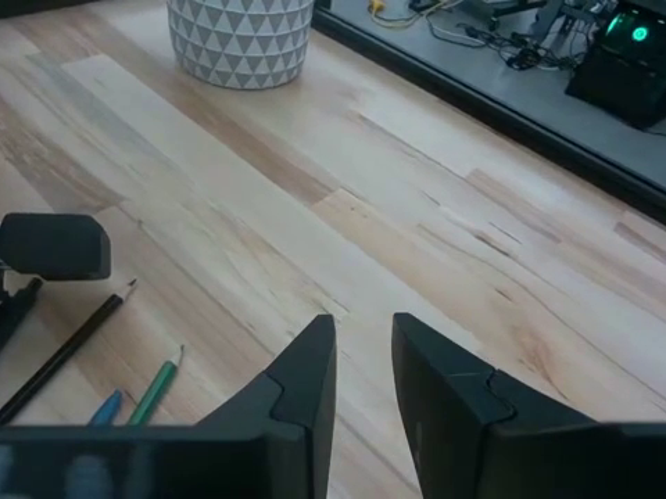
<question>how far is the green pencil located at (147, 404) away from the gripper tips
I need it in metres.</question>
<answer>0.15</answer>
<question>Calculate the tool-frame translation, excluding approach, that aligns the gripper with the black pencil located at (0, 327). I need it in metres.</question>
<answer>left 0.18 and down 0.06</answer>
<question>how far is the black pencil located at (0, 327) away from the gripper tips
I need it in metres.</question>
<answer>0.21</answer>
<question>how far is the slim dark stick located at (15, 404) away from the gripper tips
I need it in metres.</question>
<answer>0.19</answer>
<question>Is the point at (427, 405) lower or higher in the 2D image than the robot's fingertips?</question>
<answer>lower</answer>
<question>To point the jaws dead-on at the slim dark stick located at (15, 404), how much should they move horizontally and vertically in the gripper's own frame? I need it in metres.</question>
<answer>left 0.15 and down 0.08</answer>
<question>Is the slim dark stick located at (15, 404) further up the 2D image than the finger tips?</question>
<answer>no</answer>
